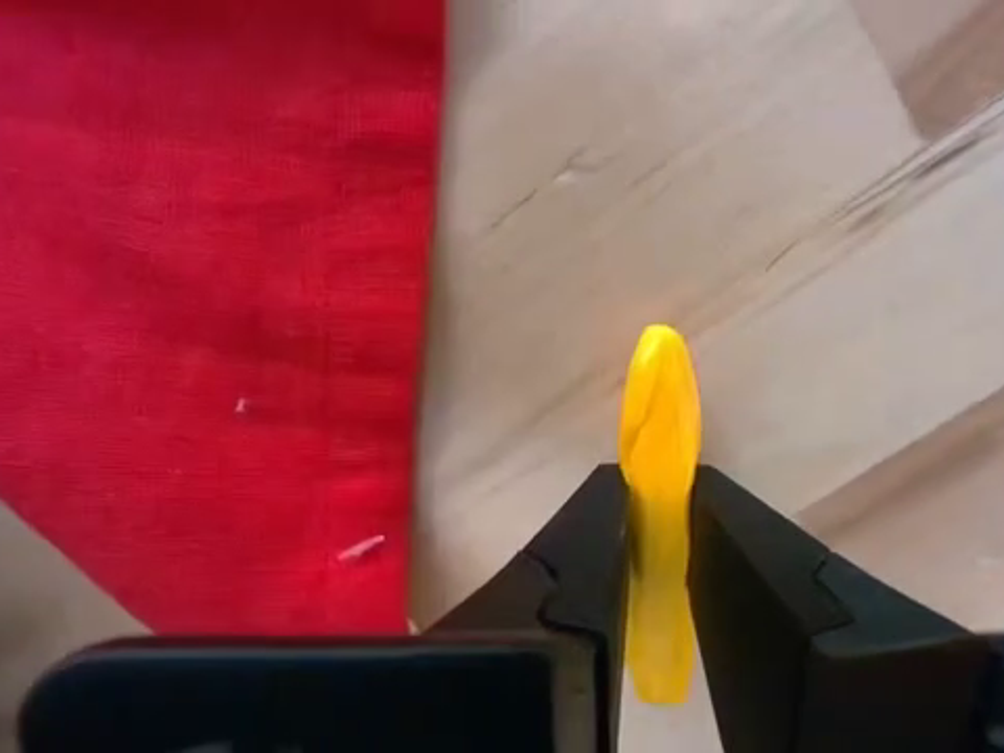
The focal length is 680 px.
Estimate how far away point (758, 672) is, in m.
0.072
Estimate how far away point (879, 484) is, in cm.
12.2
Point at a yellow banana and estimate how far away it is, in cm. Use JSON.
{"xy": [659, 452], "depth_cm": 10.2}
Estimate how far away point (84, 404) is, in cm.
10.0
